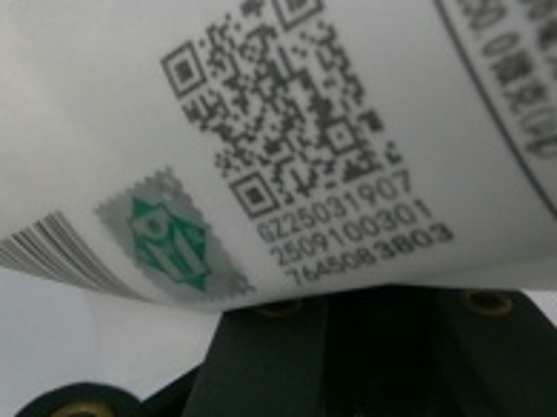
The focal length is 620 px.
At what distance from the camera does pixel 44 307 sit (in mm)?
202

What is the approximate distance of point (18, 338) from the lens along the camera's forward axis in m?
0.196

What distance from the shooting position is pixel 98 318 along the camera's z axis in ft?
0.624

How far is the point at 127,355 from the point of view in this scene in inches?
6.93

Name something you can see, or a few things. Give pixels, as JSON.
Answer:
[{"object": "QR code", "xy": [295, 98]}]
